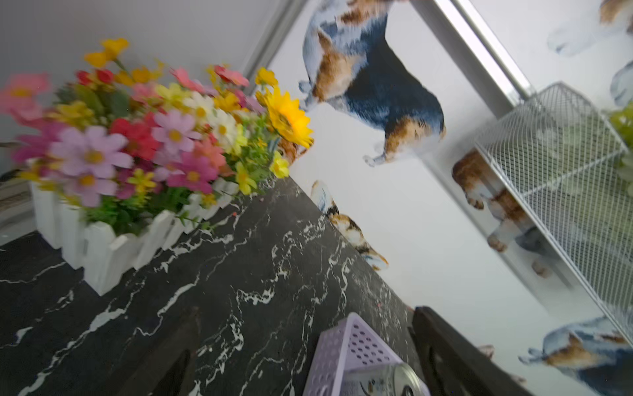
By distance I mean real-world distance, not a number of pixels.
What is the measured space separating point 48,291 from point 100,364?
83 millimetres

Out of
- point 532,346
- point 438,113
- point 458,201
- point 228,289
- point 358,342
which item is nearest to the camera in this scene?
point 228,289

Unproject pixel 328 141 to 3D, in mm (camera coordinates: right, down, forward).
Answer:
(43, -115, 523)

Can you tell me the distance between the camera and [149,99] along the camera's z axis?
0.201 metres

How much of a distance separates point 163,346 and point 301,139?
0.211m

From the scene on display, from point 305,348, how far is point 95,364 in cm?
25.2

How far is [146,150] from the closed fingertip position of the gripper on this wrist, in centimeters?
15.4

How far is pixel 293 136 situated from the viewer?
24.1 cm

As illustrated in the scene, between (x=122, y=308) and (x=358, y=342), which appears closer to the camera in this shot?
(x=122, y=308)

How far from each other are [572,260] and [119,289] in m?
0.607

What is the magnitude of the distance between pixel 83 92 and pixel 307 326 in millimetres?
385

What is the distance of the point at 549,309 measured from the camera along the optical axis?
496mm

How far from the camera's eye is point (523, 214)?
441 millimetres

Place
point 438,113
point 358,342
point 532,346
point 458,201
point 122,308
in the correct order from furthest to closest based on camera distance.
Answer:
point 532,346 → point 458,201 → point 438,113 → point 358,342 → point 122,308

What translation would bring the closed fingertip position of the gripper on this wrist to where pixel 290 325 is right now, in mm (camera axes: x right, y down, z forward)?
(-30, 147, 258)

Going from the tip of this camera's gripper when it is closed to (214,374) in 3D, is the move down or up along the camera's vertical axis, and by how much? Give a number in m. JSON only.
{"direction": "down", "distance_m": 0.149}

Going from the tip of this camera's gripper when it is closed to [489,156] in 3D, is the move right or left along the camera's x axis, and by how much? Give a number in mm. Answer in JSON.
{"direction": "right", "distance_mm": 255}

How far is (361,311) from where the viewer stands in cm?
47.4

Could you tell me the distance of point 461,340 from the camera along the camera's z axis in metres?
0.072

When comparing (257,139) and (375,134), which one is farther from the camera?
(375,134)

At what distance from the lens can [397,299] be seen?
586 mm

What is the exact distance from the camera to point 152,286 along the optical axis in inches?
10.49

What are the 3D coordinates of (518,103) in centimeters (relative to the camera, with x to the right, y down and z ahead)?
(33.3, -13.4, 35.3)

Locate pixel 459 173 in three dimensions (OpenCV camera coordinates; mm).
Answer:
(307, -38, 453)

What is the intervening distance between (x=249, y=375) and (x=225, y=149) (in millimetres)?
265

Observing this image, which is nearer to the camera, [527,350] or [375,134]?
[375,134]

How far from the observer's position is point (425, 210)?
19.95 inches
